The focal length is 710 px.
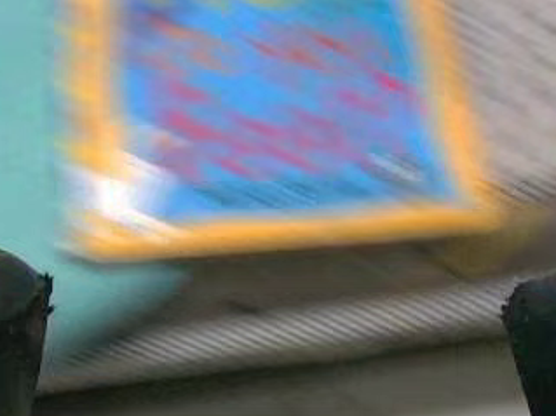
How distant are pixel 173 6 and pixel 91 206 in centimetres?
9.1

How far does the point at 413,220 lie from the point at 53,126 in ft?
0.467

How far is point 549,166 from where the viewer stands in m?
0.299

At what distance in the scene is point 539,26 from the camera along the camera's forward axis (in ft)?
1.056

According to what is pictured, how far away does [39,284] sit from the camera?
9.2cm

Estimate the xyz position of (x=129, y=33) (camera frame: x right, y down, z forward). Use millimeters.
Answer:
(-59, -69, 287)

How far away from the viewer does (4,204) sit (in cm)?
25.9

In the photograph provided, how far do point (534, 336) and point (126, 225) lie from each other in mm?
187

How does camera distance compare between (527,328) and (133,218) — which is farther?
(133,218)

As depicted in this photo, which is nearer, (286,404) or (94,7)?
(94,7)

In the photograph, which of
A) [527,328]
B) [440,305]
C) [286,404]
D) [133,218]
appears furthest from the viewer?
[286,404]

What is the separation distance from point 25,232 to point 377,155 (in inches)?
5.34

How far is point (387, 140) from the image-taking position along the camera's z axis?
0.284 m

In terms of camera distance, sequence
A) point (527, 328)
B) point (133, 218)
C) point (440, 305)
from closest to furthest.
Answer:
point (527, 328) < point (133, 218) < point (440, 305)

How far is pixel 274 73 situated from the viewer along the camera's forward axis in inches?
11.31

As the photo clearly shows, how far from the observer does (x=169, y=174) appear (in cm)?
26.7

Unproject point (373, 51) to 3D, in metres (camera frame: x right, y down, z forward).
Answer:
(0.038, -0.063, 0.298)

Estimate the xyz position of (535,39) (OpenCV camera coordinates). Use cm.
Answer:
(10.9, -7.1, 32.0)

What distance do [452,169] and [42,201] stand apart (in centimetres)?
15.7

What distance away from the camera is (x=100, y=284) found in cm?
27.1

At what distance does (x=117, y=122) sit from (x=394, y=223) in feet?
0.368

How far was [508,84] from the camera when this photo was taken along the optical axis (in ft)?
1.018

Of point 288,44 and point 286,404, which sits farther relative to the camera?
point 286,404
